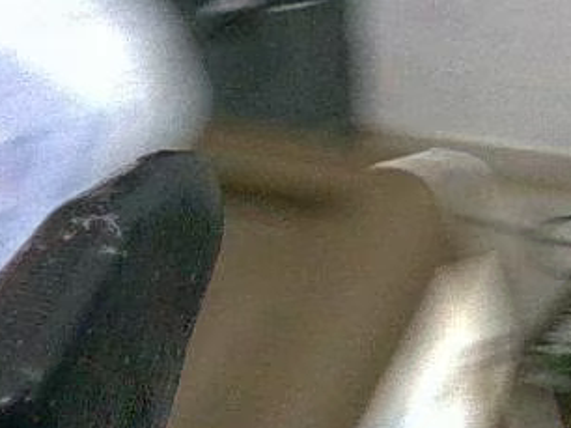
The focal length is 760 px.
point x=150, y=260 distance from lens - 8.0 centimetres
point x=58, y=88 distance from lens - 26.8 centimetres
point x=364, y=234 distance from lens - 27.8 centimetres
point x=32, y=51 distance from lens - 26.5 centimetres
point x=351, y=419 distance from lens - 24.4 centimetres
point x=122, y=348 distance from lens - 7.4 centimetres
